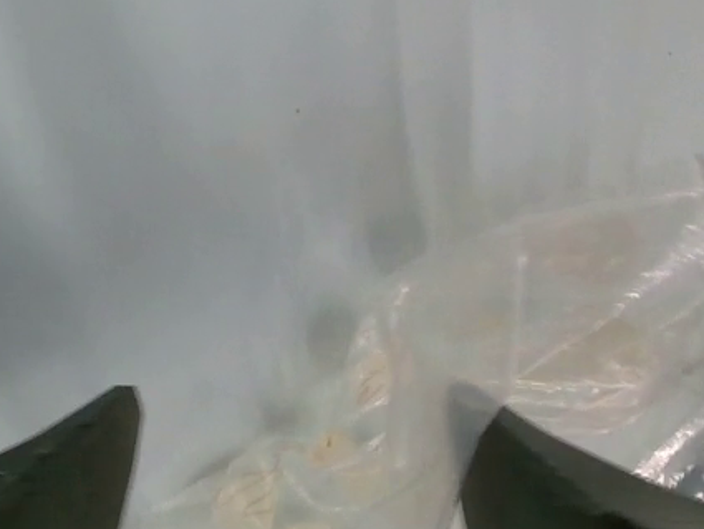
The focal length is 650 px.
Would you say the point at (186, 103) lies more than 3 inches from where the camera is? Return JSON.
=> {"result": true}
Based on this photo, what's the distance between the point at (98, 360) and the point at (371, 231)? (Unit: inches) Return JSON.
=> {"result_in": 3.7}
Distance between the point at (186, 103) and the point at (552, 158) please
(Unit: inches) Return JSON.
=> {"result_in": 6.0}
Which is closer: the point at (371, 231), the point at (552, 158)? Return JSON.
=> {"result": "point at (371, 231)"}
